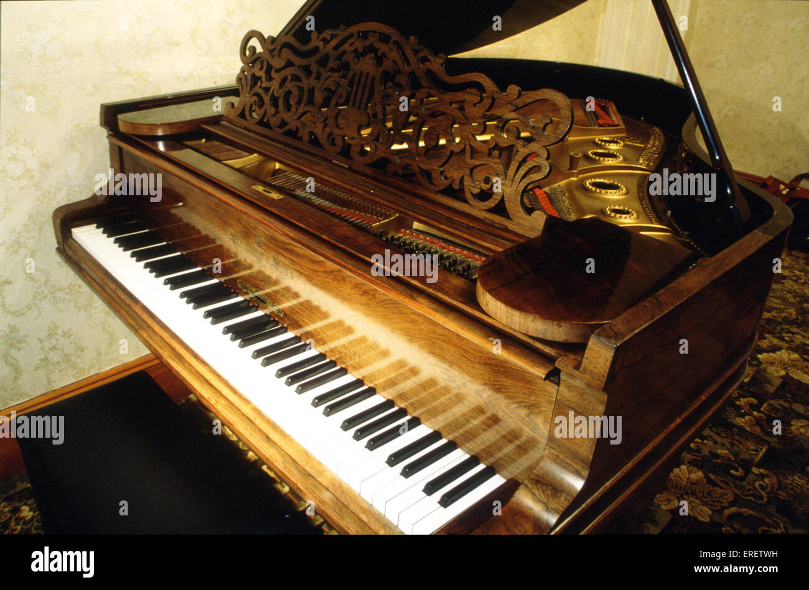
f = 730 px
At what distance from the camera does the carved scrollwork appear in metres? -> Approximately 1.46 m.
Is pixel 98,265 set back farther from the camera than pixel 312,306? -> Yes.
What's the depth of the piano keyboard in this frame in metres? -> Approximately 1.35 m.
